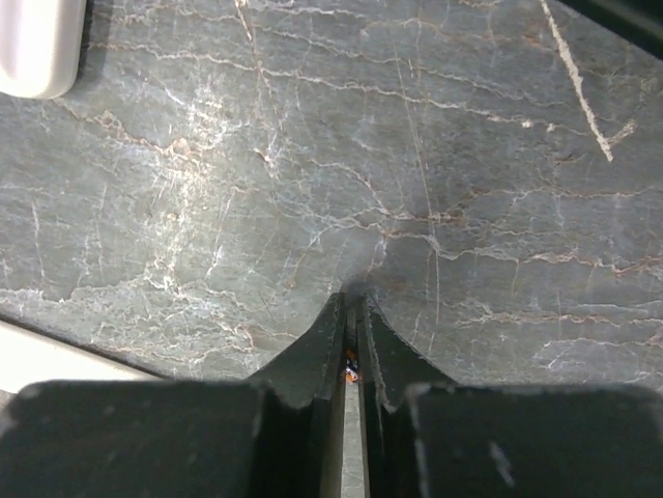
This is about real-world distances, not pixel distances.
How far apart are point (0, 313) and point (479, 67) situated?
18.6 cm

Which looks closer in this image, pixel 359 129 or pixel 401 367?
pixel 401 367

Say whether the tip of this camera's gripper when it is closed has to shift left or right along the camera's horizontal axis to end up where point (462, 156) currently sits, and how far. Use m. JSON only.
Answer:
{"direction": "right", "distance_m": 0.033}

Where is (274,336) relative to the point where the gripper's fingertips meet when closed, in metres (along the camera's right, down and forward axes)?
(-0.027, 0.014, 0.011)

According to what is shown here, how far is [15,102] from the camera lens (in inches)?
5.66

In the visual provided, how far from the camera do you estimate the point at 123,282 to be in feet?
0.526

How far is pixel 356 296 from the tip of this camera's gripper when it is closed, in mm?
3

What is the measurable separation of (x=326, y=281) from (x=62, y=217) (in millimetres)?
91

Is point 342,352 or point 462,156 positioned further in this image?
point 462,156

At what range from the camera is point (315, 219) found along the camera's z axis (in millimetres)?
145

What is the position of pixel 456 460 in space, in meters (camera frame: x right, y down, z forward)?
(0.009, 0.015, 0.030)

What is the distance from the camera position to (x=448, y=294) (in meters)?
0.148

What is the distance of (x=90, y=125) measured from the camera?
0.471 feet

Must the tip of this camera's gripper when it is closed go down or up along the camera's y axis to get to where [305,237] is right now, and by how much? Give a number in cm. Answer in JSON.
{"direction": "up", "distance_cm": 2.1}

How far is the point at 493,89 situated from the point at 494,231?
0.140 feet

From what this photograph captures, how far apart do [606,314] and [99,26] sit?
182mm

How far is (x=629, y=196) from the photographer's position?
13.1 centimetres

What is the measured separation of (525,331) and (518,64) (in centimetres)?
8.5

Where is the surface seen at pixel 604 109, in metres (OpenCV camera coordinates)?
(0.079, -0.040, 0.124)

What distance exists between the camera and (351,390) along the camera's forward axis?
0.239 ft

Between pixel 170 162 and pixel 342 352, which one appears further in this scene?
pixel 170 162

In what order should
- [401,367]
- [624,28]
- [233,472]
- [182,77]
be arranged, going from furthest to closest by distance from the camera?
[182,77] → [624,28] → [401,367] → [233,472]

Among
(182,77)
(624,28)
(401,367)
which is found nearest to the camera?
(401,367)

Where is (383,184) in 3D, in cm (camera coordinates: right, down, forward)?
(1.7, -2.0, 13.9)

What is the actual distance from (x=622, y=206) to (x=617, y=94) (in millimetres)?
33

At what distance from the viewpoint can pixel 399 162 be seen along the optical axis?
0.136 m

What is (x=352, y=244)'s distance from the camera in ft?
0.480
